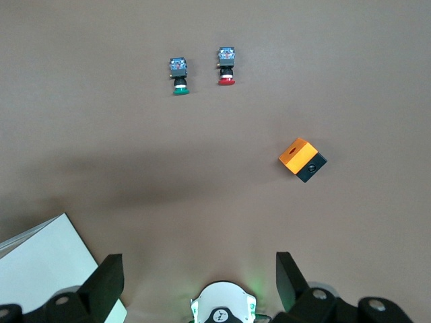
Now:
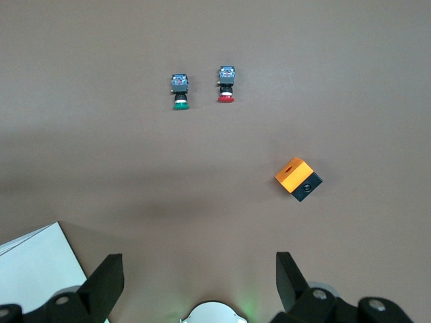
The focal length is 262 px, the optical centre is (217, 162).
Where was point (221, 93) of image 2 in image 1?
[221, 75]
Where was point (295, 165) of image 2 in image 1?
[299, 147]
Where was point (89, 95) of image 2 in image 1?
[86, 84]
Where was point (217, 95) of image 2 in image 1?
[218, 78]
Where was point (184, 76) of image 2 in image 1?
[182, 59]
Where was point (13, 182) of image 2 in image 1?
[17, 176]
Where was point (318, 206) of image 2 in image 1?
[323, 186]
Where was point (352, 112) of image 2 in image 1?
[356, 89]
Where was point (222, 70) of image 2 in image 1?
[221, 51]
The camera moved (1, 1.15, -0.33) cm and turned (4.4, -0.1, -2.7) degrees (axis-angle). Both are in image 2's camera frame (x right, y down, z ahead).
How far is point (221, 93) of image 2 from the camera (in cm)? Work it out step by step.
Same point in image 1: (221, 75)
Lens distortion: small
Without the rotation = (221, 75) rotated by (-4.4, 0.1, 2.7) degrees = (225, 97)
Shift in x = 225 - 221 = 4 px, too small to triangulate
Depth ≈ 60.7 cm
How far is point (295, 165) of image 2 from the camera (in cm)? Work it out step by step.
Same point in image 1: (299, 147)
Lens distortion: small
Without the rotation = (299, 147) rotated by (-4.4, 0.1, 2.7) degrees = (300, 171)
Shift in y = 171 - 165 = 6 px, too small to triangulate
Depth ≈ 59.7 cm
